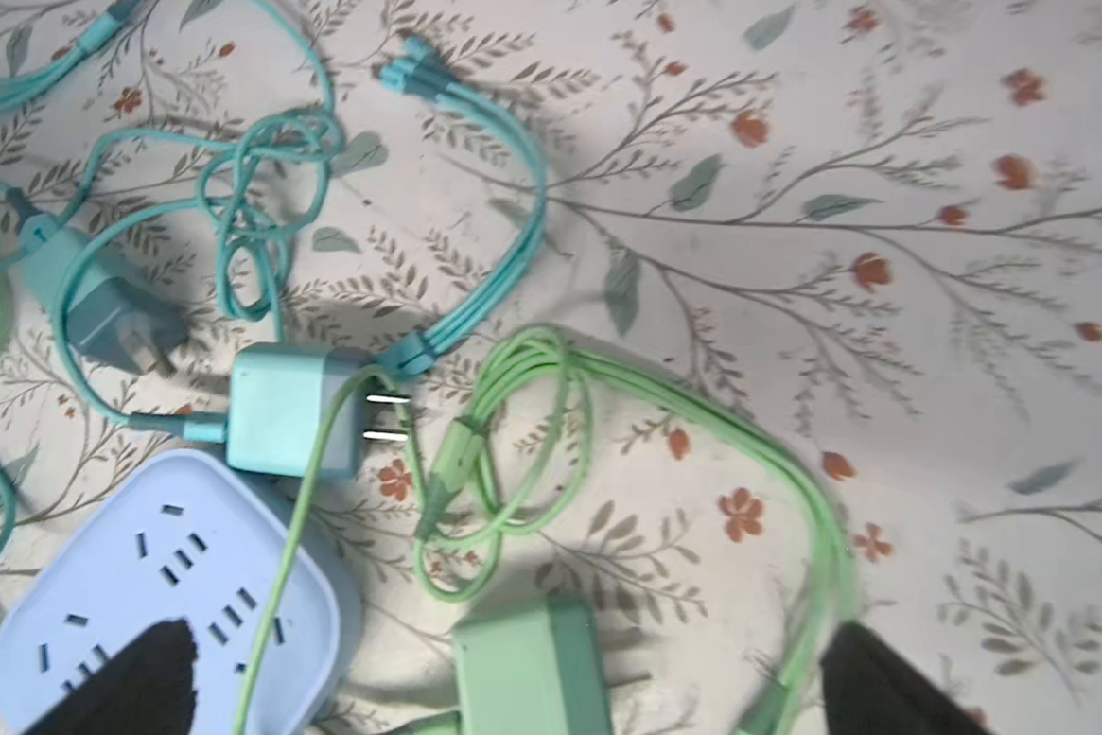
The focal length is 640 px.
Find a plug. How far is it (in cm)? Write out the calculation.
Position in the image: (525, 653)
Edges: (459, 698), (602, 668)
Size in pixels = √((602 - 459)² + (698 - 668)²) = 146 px
Actual size ≈ 4.5 cm
Distance = focal length · actual size / size in pixels = 640 · 4.5 / 146 = 19.7 cm
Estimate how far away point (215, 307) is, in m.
0.27
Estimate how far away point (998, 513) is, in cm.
22.7
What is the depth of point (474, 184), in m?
0.28
